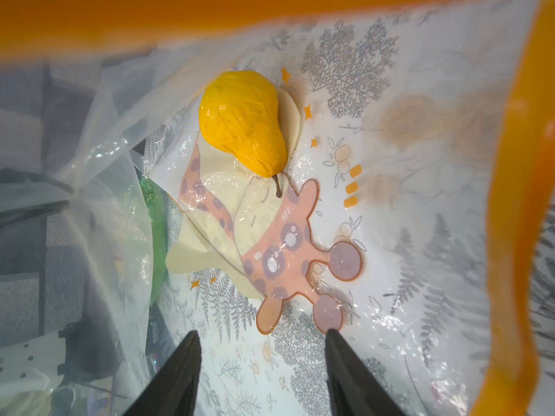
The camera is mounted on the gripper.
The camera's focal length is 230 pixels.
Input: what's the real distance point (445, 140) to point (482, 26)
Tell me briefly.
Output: 5.2 cm or so.
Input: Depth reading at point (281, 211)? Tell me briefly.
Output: Close to 21.6 cm.
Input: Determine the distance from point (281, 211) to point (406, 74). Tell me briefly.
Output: My estimate is 12.8 cm.
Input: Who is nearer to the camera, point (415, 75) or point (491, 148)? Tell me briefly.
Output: Pretty sure it's point (491, 148).
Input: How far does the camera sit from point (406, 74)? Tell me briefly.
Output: It's 14.9 cm away.
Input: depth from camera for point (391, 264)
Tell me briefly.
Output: Depth: 15.0 cm.
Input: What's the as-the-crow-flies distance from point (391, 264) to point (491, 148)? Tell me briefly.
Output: It's about 7.4 cm.
